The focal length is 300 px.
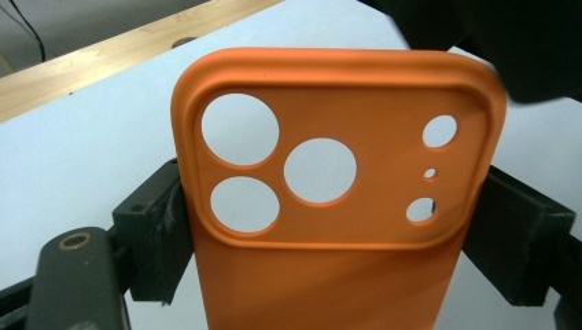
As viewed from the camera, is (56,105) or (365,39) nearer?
(56,105)

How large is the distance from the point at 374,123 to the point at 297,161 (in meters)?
0.208

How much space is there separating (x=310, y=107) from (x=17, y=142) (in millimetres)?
314

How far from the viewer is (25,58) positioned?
1266 millimetres

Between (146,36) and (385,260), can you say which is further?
(146,36)

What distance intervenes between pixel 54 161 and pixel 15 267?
0.296 feet

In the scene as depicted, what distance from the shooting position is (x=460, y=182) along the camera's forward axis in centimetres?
6.6

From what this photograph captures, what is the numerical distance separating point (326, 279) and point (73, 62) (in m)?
0.418

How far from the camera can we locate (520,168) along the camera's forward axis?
0.913 ft

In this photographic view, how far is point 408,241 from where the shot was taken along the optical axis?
73 millimetres

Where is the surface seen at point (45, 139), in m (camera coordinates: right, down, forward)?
(-0.217, -0.022, 0.262)

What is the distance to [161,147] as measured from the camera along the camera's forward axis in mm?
266

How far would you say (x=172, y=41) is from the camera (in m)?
0.398

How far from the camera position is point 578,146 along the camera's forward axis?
30.0 cm

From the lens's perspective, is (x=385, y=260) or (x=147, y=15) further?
(x=147, y=15)

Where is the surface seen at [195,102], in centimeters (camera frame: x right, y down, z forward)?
(-1.9, -1.3, 6.1)

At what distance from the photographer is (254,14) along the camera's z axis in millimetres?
417
